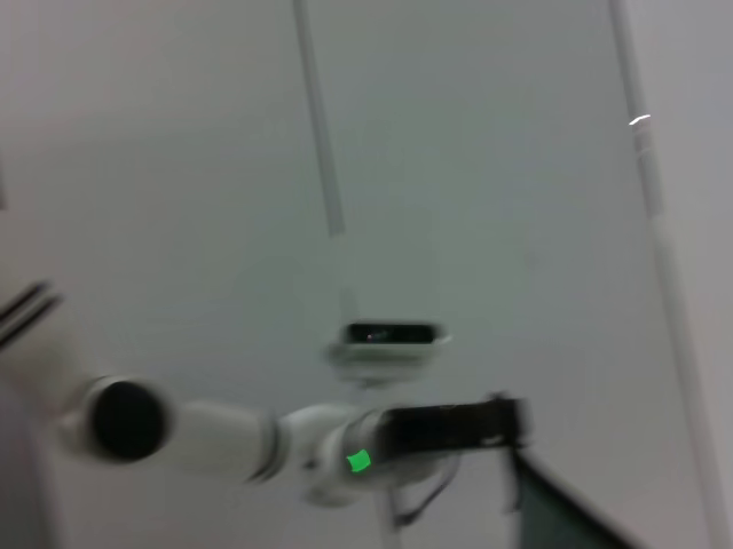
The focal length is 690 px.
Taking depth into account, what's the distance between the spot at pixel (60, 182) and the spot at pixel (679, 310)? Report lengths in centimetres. Approx. 75.5 cm
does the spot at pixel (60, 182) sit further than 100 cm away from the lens No
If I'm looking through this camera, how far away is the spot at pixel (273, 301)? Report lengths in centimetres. Approx. 83.3 cm
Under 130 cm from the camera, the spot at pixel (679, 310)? Yes
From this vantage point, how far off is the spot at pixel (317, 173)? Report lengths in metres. Approx. 0.832 m
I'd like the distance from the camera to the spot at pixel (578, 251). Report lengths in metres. Approx. 0.841 m
